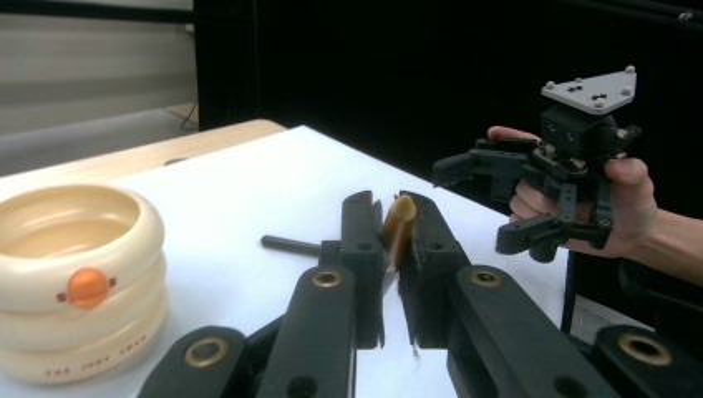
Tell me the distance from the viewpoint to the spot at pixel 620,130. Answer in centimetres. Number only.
25.7
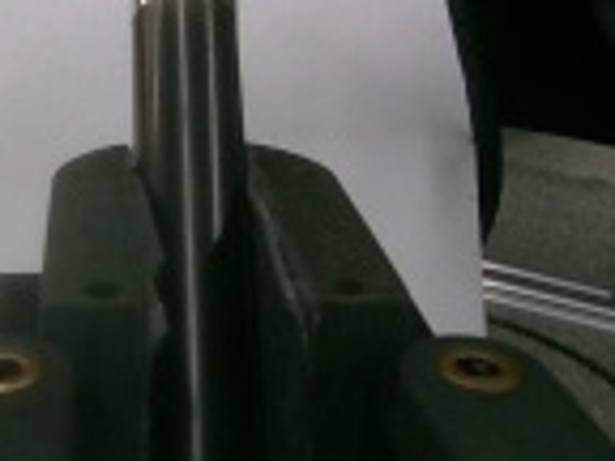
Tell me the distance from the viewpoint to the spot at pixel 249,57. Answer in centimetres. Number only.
40.7
